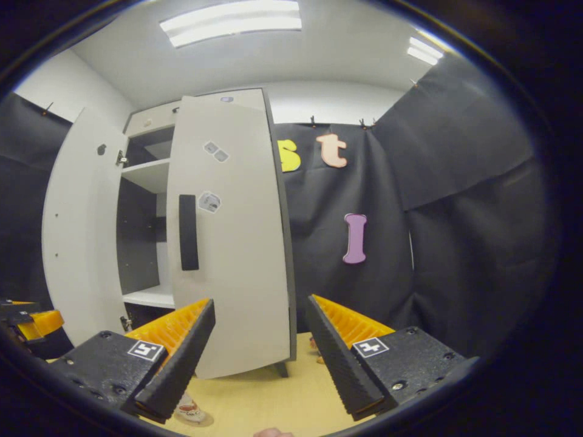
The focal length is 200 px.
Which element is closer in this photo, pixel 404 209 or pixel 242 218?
pixel 242 218

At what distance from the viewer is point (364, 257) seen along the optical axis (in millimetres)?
1006

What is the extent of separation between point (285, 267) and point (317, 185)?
706mm

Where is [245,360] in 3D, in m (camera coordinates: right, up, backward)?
(-0.094, -0.413, -0.360)

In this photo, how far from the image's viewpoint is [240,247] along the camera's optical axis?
1.331 feet

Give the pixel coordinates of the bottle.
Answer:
[186,405]

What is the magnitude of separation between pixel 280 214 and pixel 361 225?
693 mm

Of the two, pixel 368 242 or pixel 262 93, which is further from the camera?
pixel 368 242

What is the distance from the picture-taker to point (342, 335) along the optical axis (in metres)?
0.092

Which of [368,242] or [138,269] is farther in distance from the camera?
[368,242]

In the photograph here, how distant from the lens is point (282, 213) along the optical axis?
48.1 cm

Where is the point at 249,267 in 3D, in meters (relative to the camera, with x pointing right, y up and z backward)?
(-0.090, -0.123, -0.409)

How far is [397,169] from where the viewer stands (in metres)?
1.013

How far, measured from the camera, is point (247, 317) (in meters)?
0.385

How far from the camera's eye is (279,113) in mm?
1218

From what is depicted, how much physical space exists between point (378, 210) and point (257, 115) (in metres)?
0.850

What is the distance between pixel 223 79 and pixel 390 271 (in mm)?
2328

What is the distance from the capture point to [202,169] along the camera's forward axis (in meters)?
0.378
